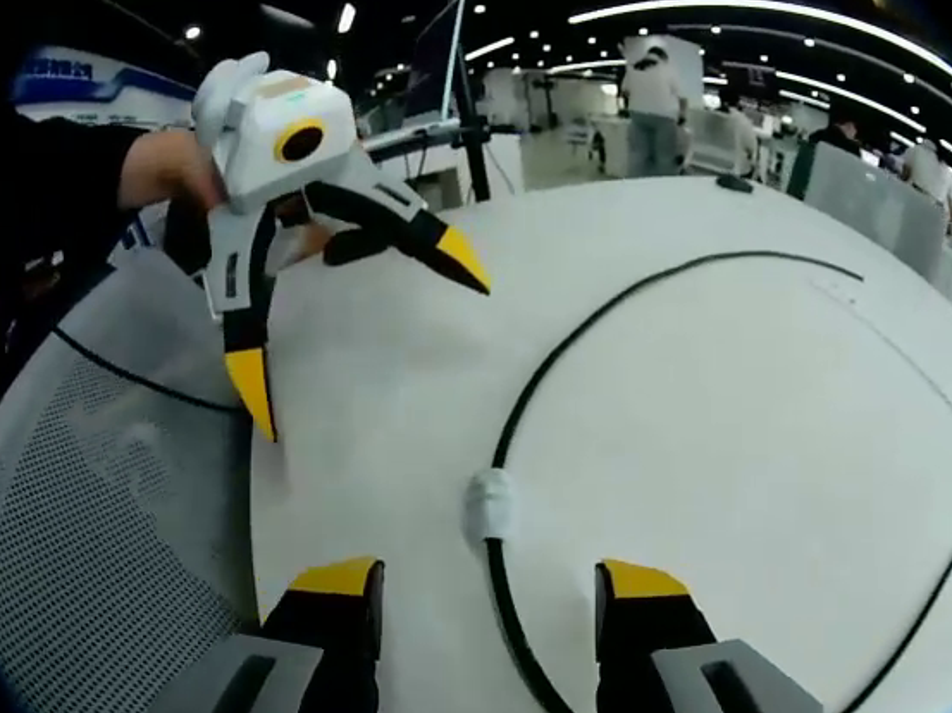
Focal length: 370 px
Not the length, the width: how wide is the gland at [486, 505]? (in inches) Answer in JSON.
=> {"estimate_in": 0.9}
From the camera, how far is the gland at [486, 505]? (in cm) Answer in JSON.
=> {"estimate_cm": 15.8}
